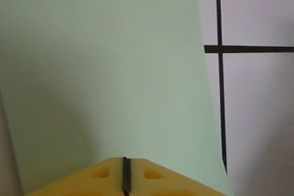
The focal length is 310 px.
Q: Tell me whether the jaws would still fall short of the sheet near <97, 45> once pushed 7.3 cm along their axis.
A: nope
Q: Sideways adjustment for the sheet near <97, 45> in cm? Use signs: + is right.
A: -1.1
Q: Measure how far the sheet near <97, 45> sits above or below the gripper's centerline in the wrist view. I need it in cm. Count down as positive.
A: -2.9
